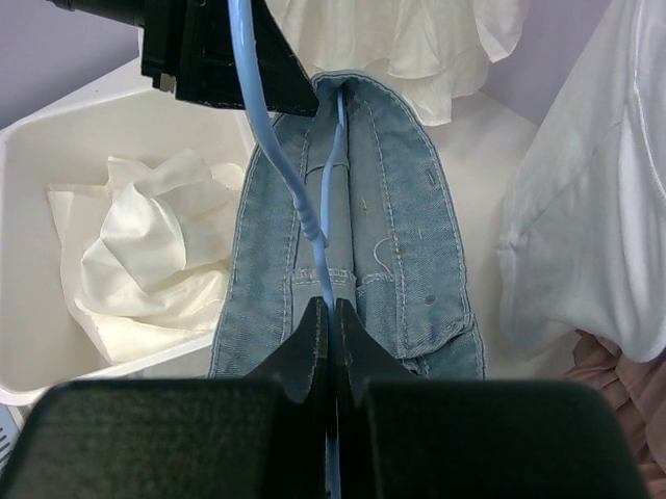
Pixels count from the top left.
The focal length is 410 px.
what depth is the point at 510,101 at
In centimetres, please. 68.3 cm
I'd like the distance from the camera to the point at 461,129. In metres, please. 0.678 m
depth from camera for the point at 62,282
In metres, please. 0.454 m
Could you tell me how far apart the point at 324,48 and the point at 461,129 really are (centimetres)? 28.8 cm
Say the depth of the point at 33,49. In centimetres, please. 68.1 cm
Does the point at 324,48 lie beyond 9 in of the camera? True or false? true
